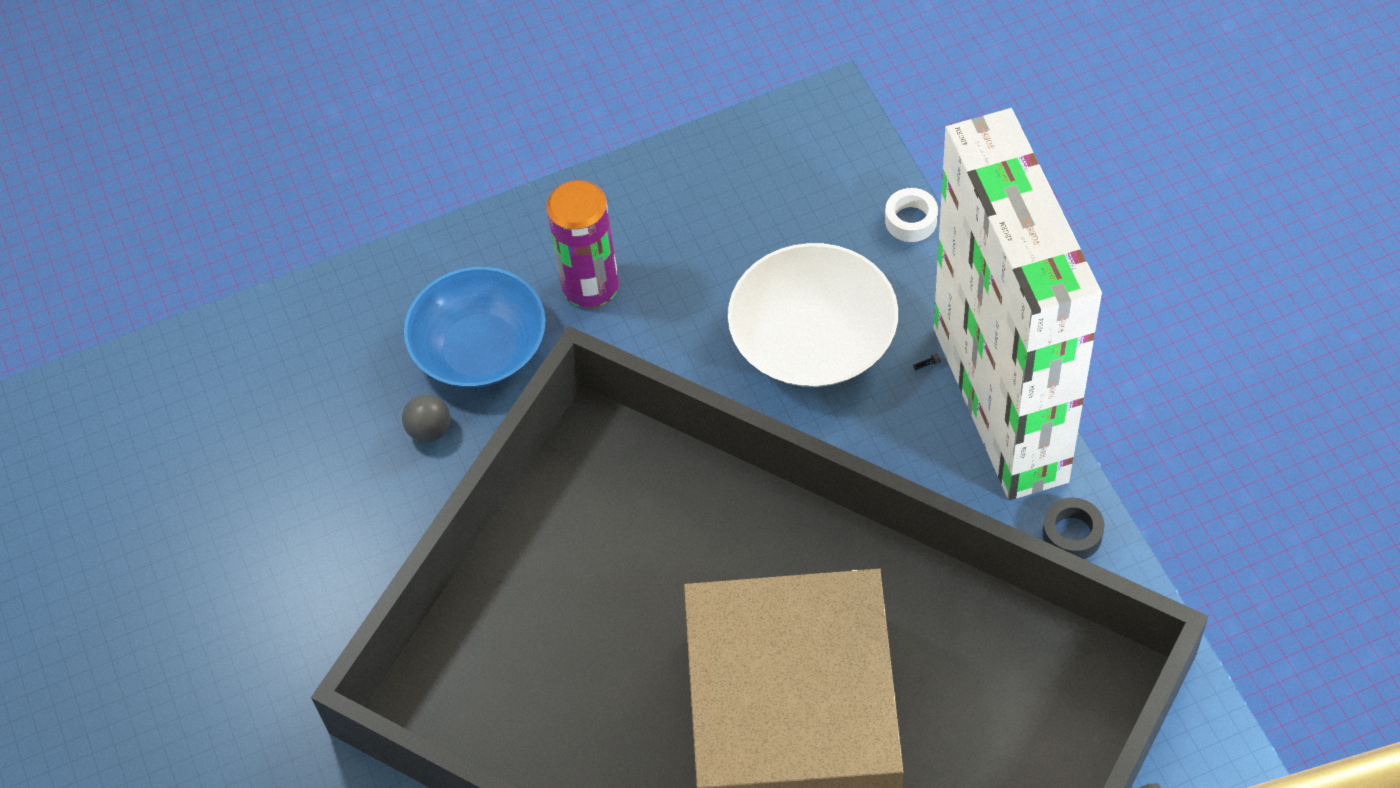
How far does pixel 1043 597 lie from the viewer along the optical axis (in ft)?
6.219

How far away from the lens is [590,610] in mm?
1917

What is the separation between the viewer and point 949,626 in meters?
1.890

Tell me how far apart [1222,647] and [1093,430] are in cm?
34.3

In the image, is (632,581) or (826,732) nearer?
(826,732)

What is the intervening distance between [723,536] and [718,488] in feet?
0.156

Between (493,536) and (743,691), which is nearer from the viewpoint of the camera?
(743,691)

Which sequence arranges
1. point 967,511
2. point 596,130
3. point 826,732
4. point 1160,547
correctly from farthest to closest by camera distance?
point 596,130 > point 1160,547 > point 967,511 > point 826,732

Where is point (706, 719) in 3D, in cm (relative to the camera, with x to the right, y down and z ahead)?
(0.5, 25.4, 176.3)

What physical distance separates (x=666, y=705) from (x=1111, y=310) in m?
1.396

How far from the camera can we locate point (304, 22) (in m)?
3.427

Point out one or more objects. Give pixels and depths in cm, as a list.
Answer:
- can [583, 243]: 198.7 cm

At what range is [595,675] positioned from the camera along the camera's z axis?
188.5cm

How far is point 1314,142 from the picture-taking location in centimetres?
320.5

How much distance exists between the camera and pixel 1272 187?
3168mm

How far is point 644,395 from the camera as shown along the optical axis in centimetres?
198.2

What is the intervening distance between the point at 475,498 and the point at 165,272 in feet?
4.684

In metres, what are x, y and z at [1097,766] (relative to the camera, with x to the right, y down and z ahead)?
(0.320, 0.300, 1.819)
